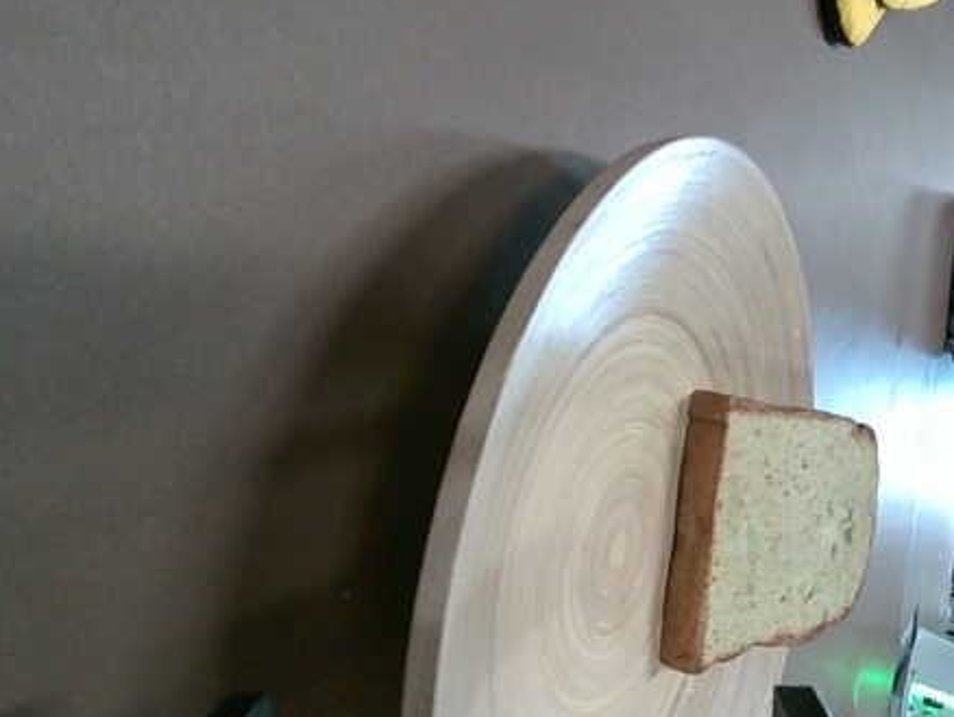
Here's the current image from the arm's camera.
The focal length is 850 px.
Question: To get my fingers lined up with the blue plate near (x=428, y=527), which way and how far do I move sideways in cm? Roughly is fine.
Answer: not in this picture

Question: Does the extended centerline of the gripper come within 3 cm of the plate near (x=532, y=683)?
Answer: no

Question: Where in the image can you see the bread?
Answer: (x=769, y=552)

